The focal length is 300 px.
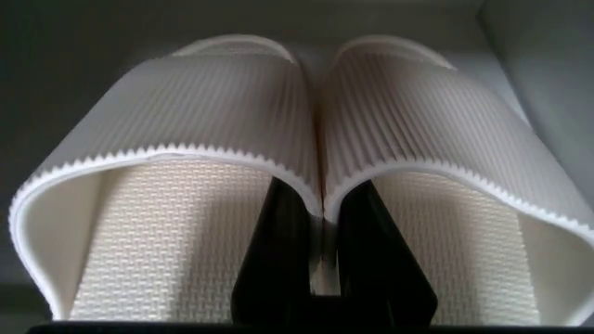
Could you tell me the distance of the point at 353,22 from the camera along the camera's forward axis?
0.843 feet

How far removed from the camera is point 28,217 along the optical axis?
0.122 metres

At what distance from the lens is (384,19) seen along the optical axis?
0.842 ft

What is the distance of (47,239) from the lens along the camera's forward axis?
0.450 ft

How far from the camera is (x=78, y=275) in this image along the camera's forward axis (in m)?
0.146

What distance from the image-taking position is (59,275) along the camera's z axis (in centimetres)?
14.2

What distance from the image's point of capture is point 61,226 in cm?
14.2

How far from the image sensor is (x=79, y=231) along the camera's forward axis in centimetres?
14.8

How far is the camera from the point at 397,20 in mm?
254
